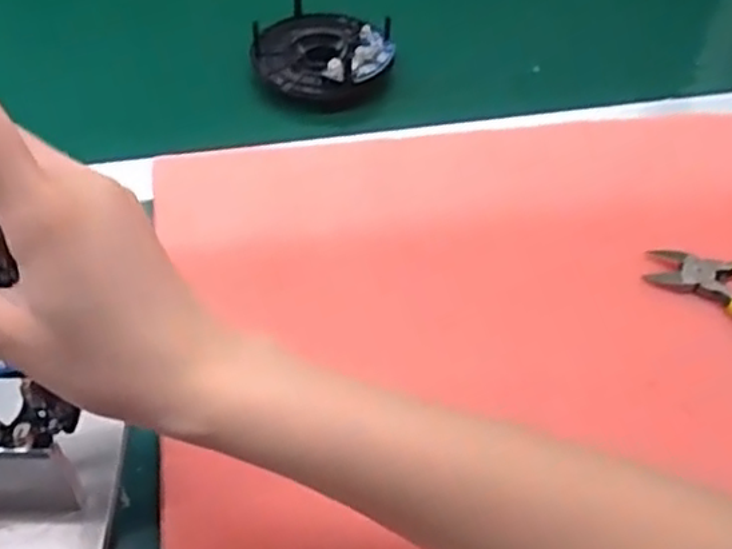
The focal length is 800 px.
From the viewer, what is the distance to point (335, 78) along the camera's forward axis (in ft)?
1.903

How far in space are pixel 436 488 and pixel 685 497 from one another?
0.084 m

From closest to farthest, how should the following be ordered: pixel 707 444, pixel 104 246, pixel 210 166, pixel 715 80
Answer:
pixel 104 246 → pixel 707 444 → pixel 210 166 → pixel 715 80

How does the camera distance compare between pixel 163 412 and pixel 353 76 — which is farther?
pixel 353 76

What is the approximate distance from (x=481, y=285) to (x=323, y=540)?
0.219 metres

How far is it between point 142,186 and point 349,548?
0.939ft

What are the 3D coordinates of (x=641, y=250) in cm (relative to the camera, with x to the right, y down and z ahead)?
(16.7, -1.2, 49.5)

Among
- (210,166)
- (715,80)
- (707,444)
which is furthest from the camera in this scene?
(715,80)

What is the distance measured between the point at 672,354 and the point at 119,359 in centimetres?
34.7

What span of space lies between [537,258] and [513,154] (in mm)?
72

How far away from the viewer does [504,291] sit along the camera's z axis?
0.517 metres

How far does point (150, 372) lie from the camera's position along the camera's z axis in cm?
26.7

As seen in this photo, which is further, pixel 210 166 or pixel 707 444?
pixel 210 166

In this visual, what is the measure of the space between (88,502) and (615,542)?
0.244 m

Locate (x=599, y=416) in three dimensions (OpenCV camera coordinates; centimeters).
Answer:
(15.5, 9.6, 52.8)

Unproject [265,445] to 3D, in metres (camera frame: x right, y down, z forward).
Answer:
(-0.036, 0.062, 0.278)

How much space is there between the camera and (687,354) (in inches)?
18.75

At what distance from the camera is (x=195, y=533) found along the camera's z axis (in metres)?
0.355

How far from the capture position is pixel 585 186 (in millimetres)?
522

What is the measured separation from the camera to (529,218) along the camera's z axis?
518 mm

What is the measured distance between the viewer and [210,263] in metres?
0.540

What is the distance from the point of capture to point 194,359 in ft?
0.891
